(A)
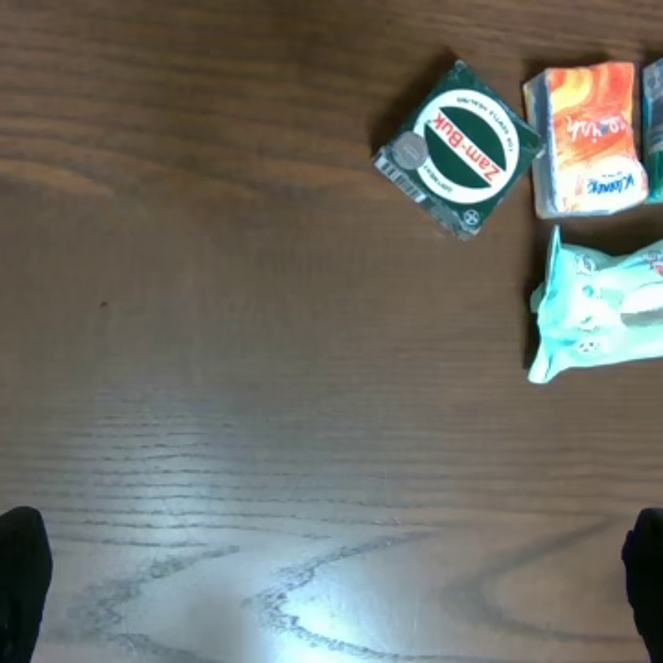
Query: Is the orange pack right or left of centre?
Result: Right.
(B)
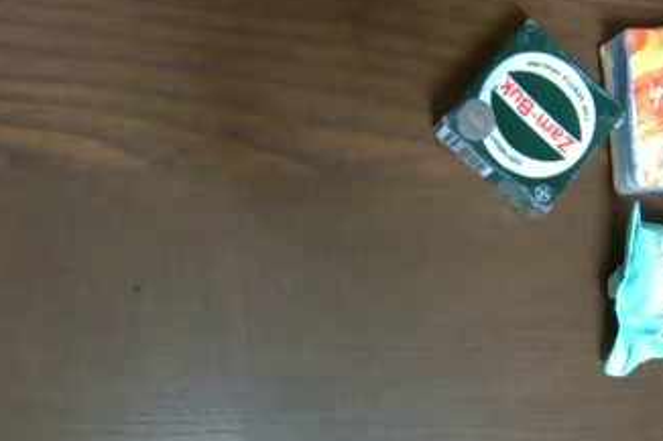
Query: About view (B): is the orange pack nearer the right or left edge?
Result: Right.
